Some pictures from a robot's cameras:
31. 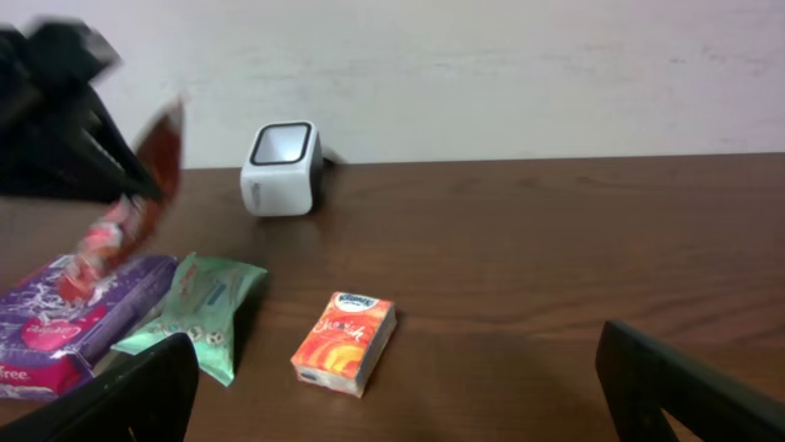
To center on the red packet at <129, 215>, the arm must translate left.
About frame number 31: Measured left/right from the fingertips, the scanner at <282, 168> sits 5.1 in to the left.
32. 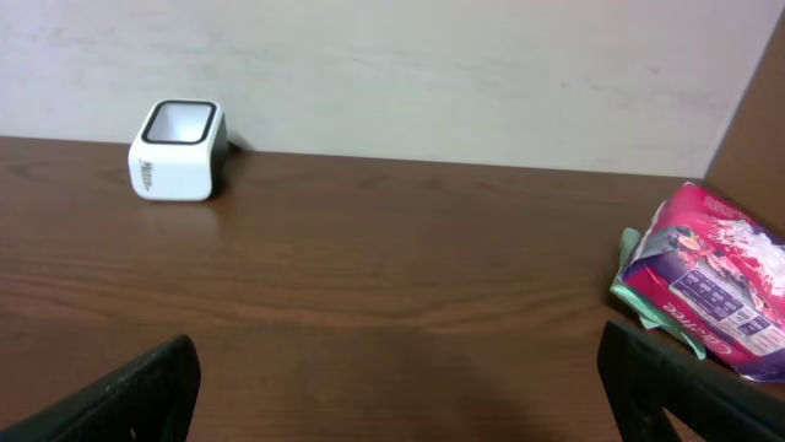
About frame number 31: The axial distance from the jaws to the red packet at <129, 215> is 6.7 in.
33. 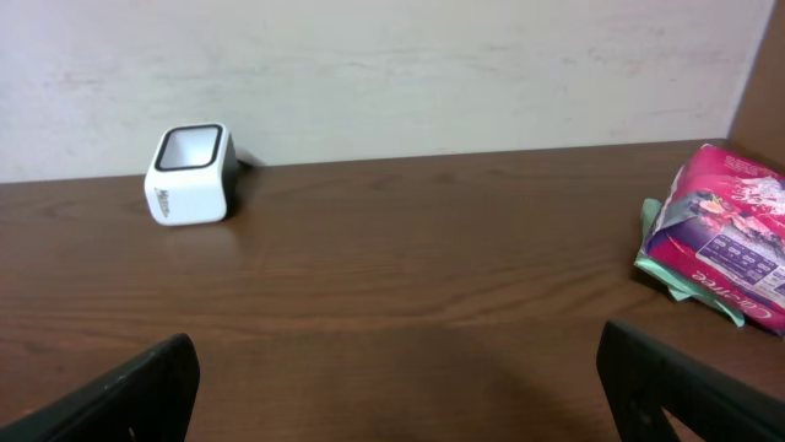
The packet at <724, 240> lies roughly 11.7 in from the fingertips.
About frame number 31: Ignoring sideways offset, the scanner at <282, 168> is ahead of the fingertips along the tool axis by 15.1 in.
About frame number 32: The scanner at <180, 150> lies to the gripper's left.
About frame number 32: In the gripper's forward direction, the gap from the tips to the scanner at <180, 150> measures 13.3 in.
